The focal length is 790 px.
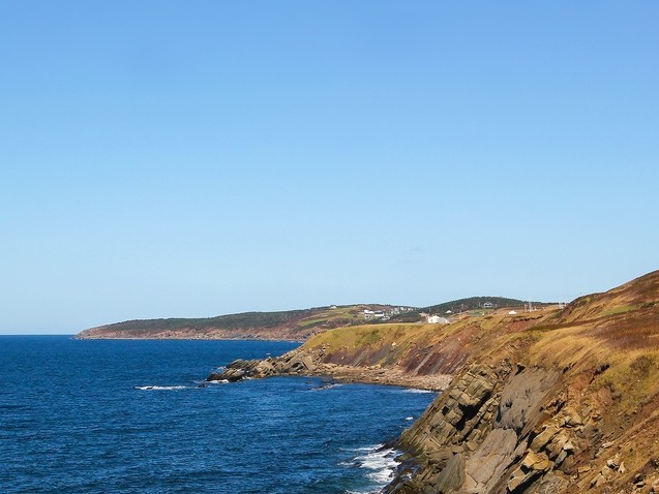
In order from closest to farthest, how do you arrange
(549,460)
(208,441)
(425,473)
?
(549,460), (425,473), (208,441)

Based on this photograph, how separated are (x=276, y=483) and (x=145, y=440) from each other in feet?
78.7

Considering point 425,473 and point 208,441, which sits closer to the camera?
point 425,473

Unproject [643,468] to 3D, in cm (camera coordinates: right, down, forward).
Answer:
(1106, 783, 2634)

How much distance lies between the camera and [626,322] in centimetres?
5757

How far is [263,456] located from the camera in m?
66.0

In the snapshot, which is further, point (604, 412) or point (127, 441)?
point (127, 441)

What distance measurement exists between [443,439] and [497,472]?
17.6 meters

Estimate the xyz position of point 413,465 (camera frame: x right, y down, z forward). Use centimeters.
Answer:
(611, 1608, 5694)

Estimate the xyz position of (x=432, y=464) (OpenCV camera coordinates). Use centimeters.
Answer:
(690, 1463, 5191)

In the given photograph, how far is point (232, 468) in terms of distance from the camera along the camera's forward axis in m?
61.3

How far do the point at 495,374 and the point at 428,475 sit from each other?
1044 centimetres

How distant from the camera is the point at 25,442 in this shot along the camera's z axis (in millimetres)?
74030

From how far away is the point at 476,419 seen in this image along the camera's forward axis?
54.8m

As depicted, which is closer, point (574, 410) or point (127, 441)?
point (574, 410)

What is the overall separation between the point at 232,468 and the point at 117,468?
28.7ft

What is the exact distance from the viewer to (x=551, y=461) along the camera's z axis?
35359mm

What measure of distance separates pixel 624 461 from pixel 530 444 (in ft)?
34.2

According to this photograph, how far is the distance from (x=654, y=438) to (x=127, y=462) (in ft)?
153

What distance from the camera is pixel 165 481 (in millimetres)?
57259

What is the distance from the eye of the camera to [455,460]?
47.2 m

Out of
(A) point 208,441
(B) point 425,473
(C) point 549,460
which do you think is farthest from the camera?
(A) point 208,441

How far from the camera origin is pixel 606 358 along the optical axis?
41252 mm
